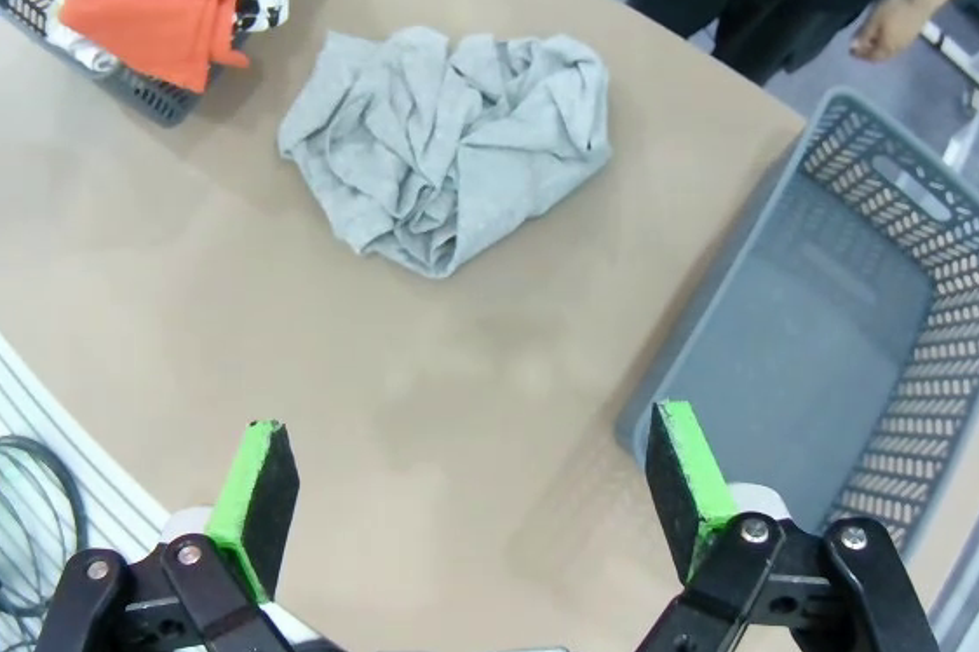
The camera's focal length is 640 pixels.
breadth of the light grey garment: 27 cm
distance camera to the light grey garment: 46 cm
